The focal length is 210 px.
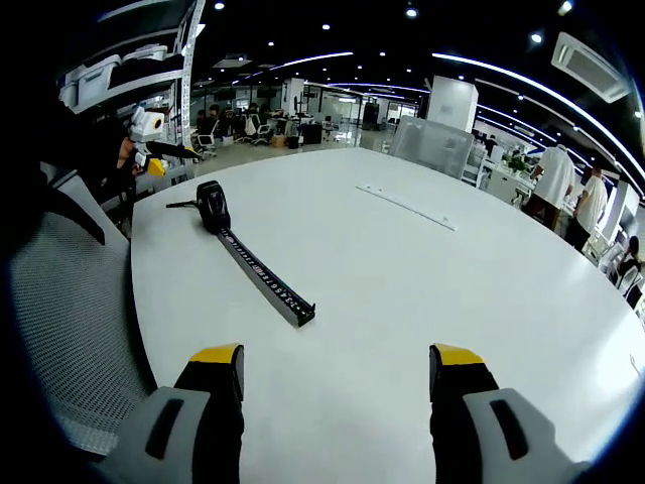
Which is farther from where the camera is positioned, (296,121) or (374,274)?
(296,121)

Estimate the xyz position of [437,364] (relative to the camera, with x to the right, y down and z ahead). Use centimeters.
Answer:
(4.9, 5.3, 7.8)

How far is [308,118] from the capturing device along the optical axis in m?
4.616

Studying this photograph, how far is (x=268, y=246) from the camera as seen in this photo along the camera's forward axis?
0.337 metres

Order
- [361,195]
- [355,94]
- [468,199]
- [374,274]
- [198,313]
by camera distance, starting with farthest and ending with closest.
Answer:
[355,94] > [468,199] > [361,195] > [374,274] > [198,313]

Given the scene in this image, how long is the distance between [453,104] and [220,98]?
6.609 m

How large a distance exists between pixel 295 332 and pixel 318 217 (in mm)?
262

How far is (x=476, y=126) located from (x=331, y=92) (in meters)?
4.746

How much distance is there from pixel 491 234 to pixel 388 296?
424 millimetres

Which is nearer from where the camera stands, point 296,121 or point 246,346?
point 246,346

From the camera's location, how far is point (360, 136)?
5.023 m

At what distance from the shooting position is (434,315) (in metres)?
0.250

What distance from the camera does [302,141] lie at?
4.566 meters

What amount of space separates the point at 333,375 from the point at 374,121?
21.605 ft

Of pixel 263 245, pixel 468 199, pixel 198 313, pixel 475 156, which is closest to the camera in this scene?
pixel 198 313

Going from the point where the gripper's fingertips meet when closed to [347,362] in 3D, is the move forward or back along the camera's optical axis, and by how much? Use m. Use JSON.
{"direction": "forward", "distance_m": 0.070}

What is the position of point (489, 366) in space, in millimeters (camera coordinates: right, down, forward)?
(197, 147, 181)

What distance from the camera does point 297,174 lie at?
64.9 cm

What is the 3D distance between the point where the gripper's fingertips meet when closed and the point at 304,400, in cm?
8.9

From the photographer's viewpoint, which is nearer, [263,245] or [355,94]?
[263,245]

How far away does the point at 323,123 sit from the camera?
201.83 inches

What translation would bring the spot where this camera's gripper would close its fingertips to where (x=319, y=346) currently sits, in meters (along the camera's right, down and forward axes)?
(-0.015, 0.041, 0.083)

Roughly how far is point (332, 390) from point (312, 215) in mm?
335

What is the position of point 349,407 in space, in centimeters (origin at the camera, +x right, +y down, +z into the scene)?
(1.7, 14.6, 15.6)

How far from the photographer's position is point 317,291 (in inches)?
10.69

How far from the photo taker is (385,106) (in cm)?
524.1

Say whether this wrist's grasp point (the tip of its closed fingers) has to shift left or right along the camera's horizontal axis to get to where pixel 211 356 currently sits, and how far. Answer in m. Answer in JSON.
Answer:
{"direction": "left", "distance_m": 0.062}
